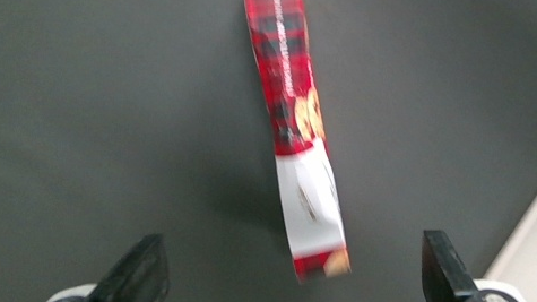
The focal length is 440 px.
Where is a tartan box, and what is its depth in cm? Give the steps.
Pixel: (288, 88)
Edges: (270, 119), (320, 110)
Span in the image = sqrt((320 - 270)^2 + (119 - 110)^2) = 51 px
Physical span: about 3.8 cm
Depth = focal length * physical span / span in the image = 440 * 3.8 / 51 = 32.8 cm
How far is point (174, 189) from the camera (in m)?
0.377
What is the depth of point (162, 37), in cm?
37.4
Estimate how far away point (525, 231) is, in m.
0.408
